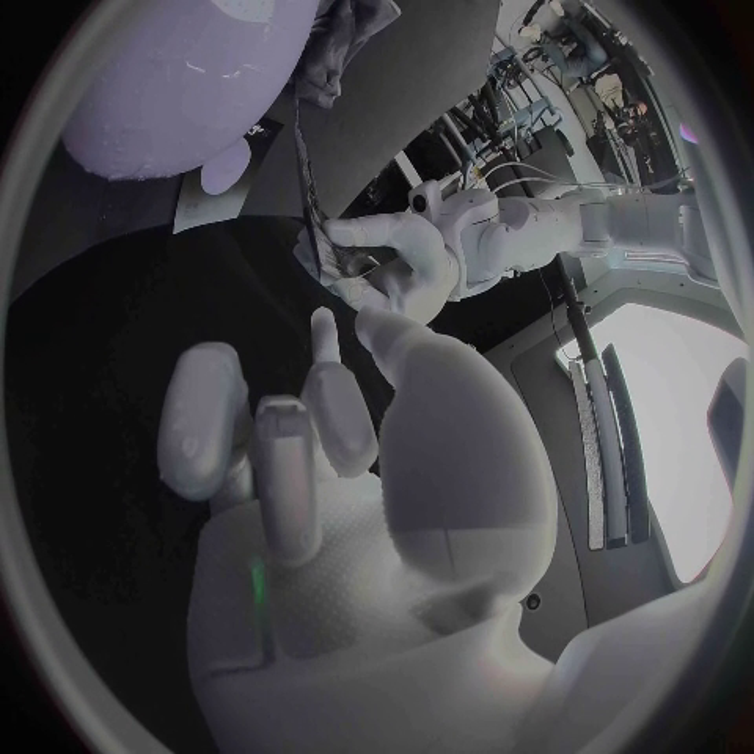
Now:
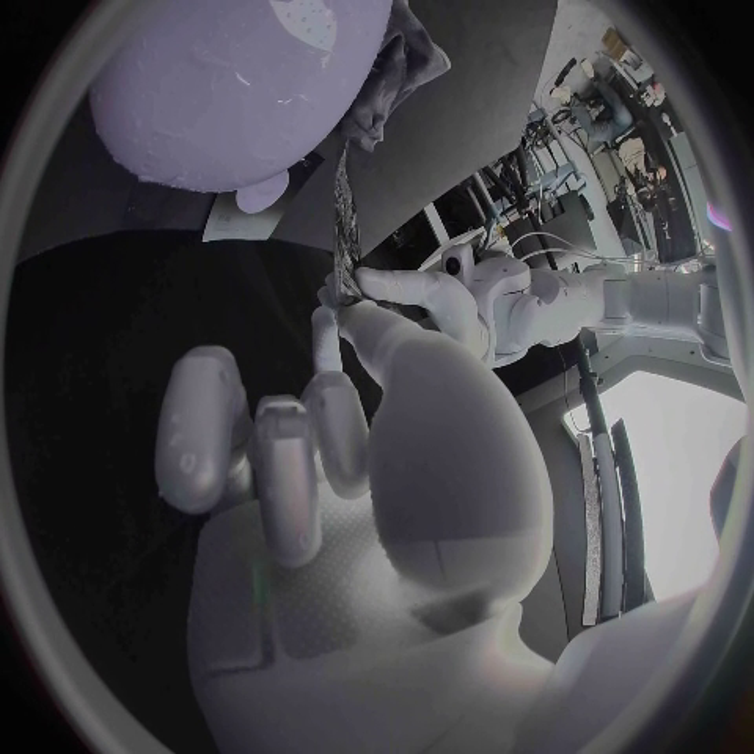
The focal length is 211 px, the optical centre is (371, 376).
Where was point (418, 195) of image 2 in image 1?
[385, 145]
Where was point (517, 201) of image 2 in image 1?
[490, 140]
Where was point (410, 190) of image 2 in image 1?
[376, 141]
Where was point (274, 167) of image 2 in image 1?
[230, 135]
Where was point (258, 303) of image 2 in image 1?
[238, 285]
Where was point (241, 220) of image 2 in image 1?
[208, 204]
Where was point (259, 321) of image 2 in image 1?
[241, 302]
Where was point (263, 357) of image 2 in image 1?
[249, 336]
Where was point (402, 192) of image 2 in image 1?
[368, 144]
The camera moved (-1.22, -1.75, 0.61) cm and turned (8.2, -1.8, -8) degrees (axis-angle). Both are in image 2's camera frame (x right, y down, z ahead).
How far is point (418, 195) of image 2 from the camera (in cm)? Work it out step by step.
Same point in image 1: (385, 145)
Lens distortion: too large to triangulate
Estimated depth ≈ 46.8 cm
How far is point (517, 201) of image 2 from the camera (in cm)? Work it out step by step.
Same point in image 1: (490, 140)
Lens distortion: too large to triangulate
Estimated depth ≈ 52.7 cm
